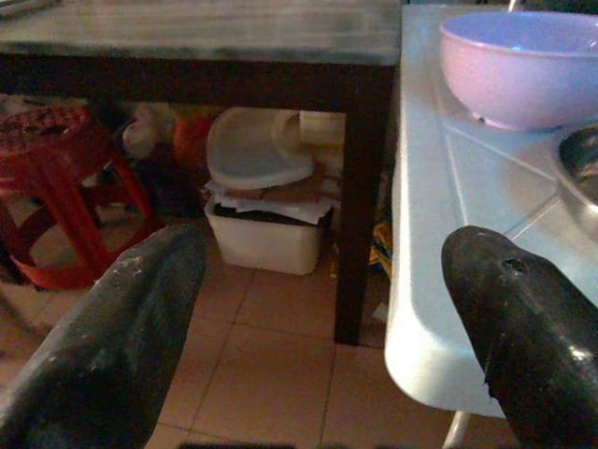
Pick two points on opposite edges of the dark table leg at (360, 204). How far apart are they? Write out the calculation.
Physical span ≈ 5.5 cm
Endpoints: (341, 202), (375, 206)
Span in pixels = √((375 − 341)² + (206 − 202)²) = 34 px
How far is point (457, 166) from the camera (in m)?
0.25
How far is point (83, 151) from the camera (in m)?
0.87
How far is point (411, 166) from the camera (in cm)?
25.2
